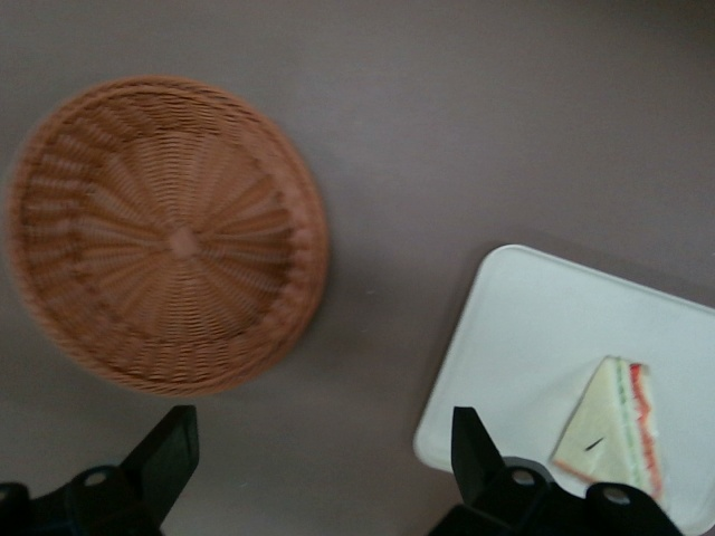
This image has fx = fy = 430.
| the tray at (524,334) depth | 18 inches. |
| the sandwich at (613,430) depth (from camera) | 17 inches. |
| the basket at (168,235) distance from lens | 17 inches. |
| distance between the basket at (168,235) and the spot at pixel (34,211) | 5 inches. |
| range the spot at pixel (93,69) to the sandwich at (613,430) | 24 inches. |
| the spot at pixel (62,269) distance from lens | 17 inches. |
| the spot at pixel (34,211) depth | 16 inches. |
